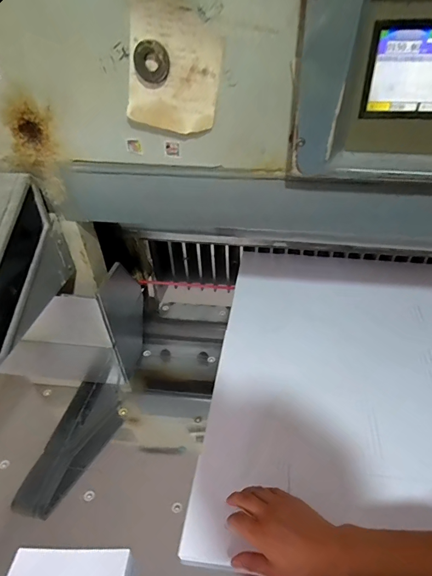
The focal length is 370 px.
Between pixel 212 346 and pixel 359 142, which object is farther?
pixel 212 346

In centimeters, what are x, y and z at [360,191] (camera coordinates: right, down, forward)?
(23.5, -15.0, 60.0)

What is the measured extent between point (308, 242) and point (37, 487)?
2.564 feet

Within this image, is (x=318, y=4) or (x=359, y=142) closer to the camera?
(x=318, y=4)

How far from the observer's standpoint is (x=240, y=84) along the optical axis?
1.802 feet

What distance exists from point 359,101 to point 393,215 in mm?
222

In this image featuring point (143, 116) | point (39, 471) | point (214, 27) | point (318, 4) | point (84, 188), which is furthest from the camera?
point (39, 471)

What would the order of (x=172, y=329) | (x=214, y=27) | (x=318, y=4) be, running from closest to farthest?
(x=318, y=4) < (x=214, y=27) < (x=172, y=329)

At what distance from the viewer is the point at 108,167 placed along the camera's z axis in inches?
25.82

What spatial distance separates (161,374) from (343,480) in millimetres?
686

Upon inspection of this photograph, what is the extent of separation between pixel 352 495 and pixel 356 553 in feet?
0.68

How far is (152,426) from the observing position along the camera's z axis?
1171 millimetres

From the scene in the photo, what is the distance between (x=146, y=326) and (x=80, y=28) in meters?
0.70

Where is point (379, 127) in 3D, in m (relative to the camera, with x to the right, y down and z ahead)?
(0.242, -0.230, 0.556)

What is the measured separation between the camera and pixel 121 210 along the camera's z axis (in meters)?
0.73

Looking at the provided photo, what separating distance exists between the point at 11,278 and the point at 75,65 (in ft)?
1.07

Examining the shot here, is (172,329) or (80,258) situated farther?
(172,329)

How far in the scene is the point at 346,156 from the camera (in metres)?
0.56

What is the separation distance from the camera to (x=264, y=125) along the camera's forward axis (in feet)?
1.88

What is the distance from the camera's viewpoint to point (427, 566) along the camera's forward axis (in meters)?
0.31

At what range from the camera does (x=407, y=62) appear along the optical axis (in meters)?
0.51

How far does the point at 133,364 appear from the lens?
1.07 meters

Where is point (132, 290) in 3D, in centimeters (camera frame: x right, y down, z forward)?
(-21.0, 1.6, 96.9)
